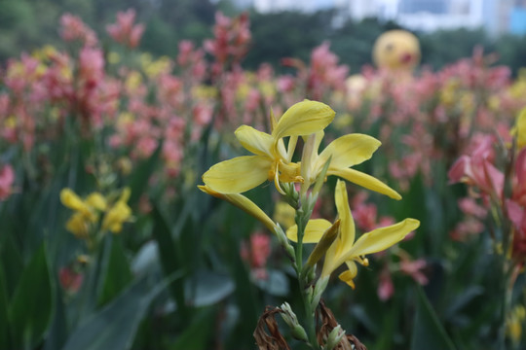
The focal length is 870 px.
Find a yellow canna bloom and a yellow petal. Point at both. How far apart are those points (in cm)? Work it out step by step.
Yellow canna bloom: at (269, 151), depth ~ 69.6 cm
Yellow petal: at (243, 205), depth ~ 70.3 cm
Gap in the image plane ~ 4.9 cm
Depth gap = 70.3 - 69.6 = 0.7 cm
Total distance = sqrt(gap in the image plane**2 + depth gap**2) = sqrt(4.9**2 + 0.7**2) = 4.9 cm
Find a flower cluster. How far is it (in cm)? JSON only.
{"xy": [307, 176], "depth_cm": 71.4}
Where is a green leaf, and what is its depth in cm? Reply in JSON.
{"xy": [169, 258], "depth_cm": 158.7}
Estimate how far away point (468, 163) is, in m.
0.996
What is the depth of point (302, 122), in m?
0.678
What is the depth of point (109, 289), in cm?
147.0
